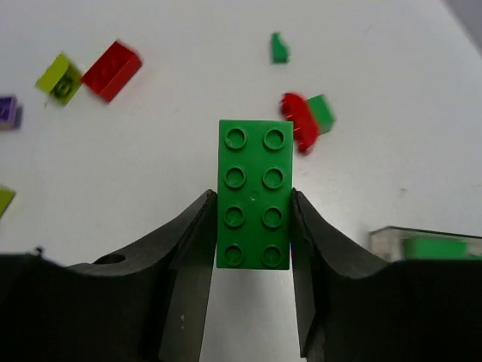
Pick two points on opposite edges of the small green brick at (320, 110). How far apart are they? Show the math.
Actual span: about 3.8 cm
Opposite edges: (315, 96), (329, 131)
Span in the image = sqrt((329 - 315)^2 + (131 - 96)^2) = 38 px
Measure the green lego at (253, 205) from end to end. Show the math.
Actual span: about 6.2 cm
Opposite edges: (252, 268), (256, 121)
Span in the image = sqrt((256 - 252)^2 + (268 - 121)^2) = 147 px
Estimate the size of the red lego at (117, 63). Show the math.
Actual span: about 5.7 cm
Opposite edges: (94, 91), (130, 49)
Span in the image = sqrt((130 - 94)^2 + (91 - 49)^2) = 55 px
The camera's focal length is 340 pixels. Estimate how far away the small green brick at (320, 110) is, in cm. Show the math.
Distance = focal length * actual span / span in the image = 340 * 3.8 / 38 = 34.0 cm
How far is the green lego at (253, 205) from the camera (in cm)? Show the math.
Distance = focal length * actual span / span in the image = 340 * 6.2 / 147 = 14.3 cm
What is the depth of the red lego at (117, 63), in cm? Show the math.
Distance = focal length * actual span / span in the image = 340 * 5.7 / 55 = 35.2 cm
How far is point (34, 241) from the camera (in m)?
0.329
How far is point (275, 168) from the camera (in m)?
0.140
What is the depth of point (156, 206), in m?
0.334
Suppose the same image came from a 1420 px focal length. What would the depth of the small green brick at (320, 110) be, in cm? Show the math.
Distance = focal length * actual span / span in the image = 1420 * 3.8 / 38 = 142.0 cm
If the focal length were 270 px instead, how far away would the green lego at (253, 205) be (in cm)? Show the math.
Distance = focal length * actual span / span in the image = 270 * 6.2 / 147 = 11.4 cm
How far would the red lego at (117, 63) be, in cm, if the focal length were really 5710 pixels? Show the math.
Distance = focal length * actual span / span in the image = 5710 * 5.7 / 55 = 591.8 cm
